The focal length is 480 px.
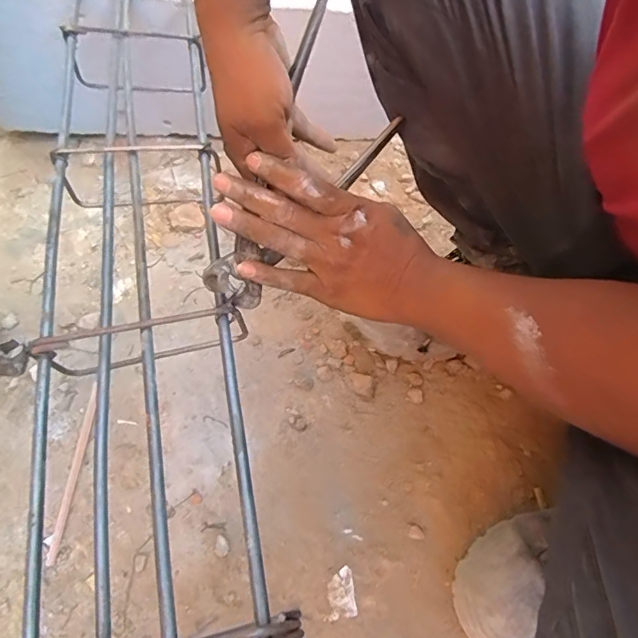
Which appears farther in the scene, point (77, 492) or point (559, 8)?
point (77, 492)

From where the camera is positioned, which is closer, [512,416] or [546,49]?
[546,49]

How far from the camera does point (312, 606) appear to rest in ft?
1.42

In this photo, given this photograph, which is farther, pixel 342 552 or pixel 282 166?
pixel 342 552

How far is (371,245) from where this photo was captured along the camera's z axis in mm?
331

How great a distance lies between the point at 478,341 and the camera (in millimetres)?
262

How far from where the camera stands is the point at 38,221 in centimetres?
66.1

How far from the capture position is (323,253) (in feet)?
1.08

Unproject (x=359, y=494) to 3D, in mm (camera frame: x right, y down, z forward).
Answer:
(41, 179, 492)

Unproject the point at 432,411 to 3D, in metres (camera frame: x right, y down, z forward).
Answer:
(0.130, 0.107, 0.556)

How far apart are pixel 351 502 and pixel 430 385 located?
0.553 ft

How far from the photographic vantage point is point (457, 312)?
277 mm

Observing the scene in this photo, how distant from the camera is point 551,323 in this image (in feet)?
0.76

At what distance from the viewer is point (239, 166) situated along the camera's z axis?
0.34 metres

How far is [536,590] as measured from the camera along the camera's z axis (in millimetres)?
394

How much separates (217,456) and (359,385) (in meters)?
0.17

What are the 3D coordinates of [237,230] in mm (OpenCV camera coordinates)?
(-54, -59, 323)

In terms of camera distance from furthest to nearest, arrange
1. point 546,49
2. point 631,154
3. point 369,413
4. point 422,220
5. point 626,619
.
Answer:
point 422,220, point 369,413, point 546,49, point 631,154, point 626,619

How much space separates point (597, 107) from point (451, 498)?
0.38 m

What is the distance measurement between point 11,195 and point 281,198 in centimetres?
55.7

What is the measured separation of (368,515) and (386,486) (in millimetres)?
36

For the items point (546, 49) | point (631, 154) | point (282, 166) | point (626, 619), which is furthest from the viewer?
point (546, 49)

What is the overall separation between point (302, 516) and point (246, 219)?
0.31m
